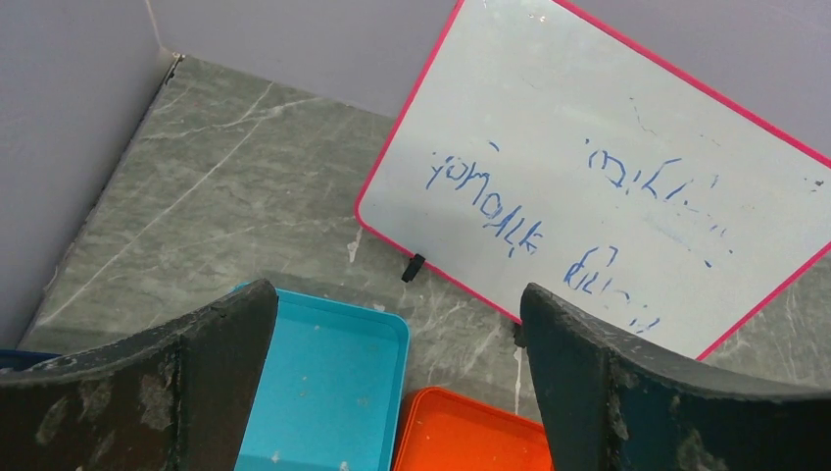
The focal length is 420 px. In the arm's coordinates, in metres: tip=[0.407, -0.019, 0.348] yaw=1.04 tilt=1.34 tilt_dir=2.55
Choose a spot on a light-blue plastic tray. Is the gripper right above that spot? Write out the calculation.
Light-blue plastic tray: pixel (327, 402)
Where the gripper would land: (325, 385)
Offset right in the picture ≈ 0.004 m
Offset up in the picture ≈ -0.017 m
Picture right, in the arm's axes = (cos(yaw), sin(yaw)) = (cos(1.04), sin(1.04)) = (0.506, 0.862)
Picture up, in the arm's axes = (-sin(yaw), cos(yaw)) = (-0.862, 0.506)
Move = offset right × picture right + offset up × picture up = 0.004 × (0.506, 0.862) + (-0.017) × (-0.862, 0.506) = (0.017, -0.005) m
Target = tip + move = (0.407, -0.019) + (0.017, -0.005) = (0.424, -0.024) m
Length of the move = √(0.017² + (-0.005)²) = 0.018 m
Lined up (within 0.02 m)? 0.018 < 0.02, so yes
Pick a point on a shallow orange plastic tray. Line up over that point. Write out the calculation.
Shallow orange plastic tray: pixel (463, 436)
Where the gripper would land: (325, 385)
Offset right in the picture ≈ 0.152 m
Offset up in the picture ≈ -0.047 m
Picture right, in the arm's axes = (cos(yaw), sin(yaw)) = (cos(1.04), sin(1.04)) = (0.506, 0.862)
Picture up, in the arm's axes = (-sin(yaw), cos(yaw)) = (-0.862, 0.506)
Move = offset right × picture right + offset up × picture up = 0.152 × (0.506, 0.862) + (-0.047) × (-0.862, 0.506) = (0.117, 0.107) m
Target = tip + move = (0.407, -0.019) + (0.117, 0.107) = (0.524, 0.088) m
Length of the move = √(0.117² + 0.107²) = 0.159 m
Already lined up (within 0.02 m)? 0.159 ≥ 0.02, so no
